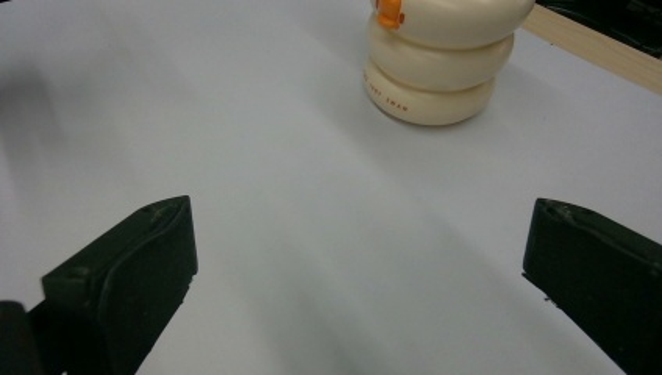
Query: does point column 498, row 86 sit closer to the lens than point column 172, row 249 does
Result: No.
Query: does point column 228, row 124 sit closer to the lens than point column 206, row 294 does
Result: No.
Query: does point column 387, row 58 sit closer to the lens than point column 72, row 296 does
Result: No.
